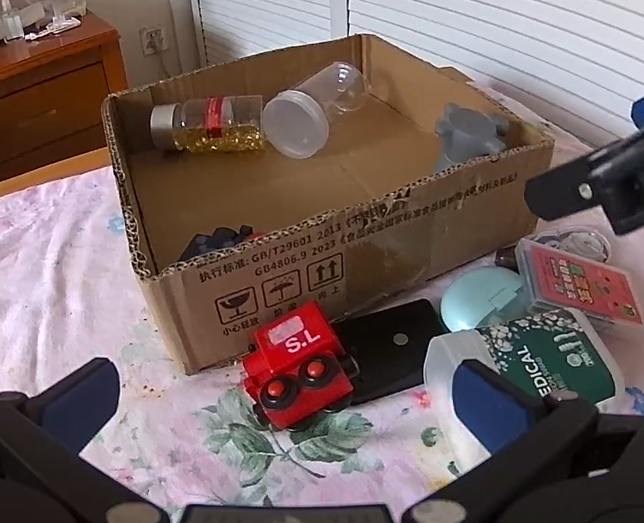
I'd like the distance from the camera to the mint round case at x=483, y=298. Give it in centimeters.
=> 27.7
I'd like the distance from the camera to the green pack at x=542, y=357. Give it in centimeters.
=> 22.1
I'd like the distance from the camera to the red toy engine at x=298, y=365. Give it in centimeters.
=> 24.2
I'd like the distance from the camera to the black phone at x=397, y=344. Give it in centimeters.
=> 27.2
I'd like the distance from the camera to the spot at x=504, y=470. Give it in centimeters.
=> 6.9
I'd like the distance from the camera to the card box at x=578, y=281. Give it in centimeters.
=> 28.2
